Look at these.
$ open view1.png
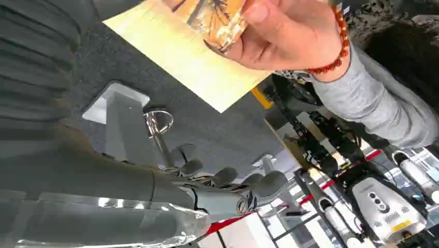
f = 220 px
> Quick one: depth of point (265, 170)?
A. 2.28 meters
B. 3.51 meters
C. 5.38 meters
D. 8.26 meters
B. 3.51 meters
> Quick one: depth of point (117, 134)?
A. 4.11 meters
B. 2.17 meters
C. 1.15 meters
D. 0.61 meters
C. 1.15 meters
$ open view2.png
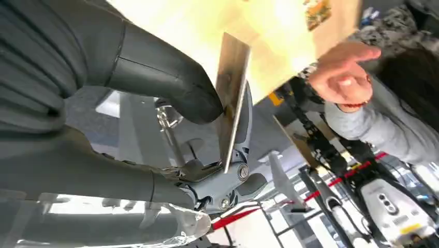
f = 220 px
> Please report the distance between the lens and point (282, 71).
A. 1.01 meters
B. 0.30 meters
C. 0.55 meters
C. 0.55 meters
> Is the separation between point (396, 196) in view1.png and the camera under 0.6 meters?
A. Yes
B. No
B. No
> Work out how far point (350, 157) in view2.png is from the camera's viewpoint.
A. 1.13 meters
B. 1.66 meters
B. 1.66 meters
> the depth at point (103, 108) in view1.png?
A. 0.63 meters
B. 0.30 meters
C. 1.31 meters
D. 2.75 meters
C. 1.31 meters
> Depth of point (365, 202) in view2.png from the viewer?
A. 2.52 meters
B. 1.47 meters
B. 1.47 meters
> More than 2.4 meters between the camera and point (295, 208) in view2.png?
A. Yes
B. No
A. Yes
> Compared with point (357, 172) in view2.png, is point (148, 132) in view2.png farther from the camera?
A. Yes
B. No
B. No
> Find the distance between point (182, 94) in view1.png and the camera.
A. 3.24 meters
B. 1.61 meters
B. 1.61 meters
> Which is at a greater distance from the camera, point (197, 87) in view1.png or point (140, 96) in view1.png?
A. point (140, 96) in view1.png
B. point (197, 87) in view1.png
A. point (140, 96) in view1.png
